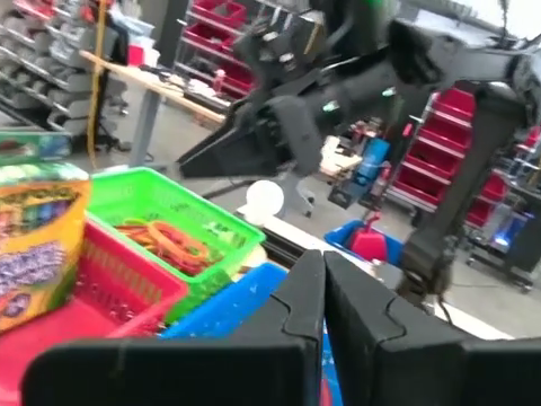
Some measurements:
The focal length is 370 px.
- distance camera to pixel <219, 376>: 35 mm
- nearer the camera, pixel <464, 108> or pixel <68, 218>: pixel <68, 218>
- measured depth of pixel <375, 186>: 3745 mm
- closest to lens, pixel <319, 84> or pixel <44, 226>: pixel <44, 226>
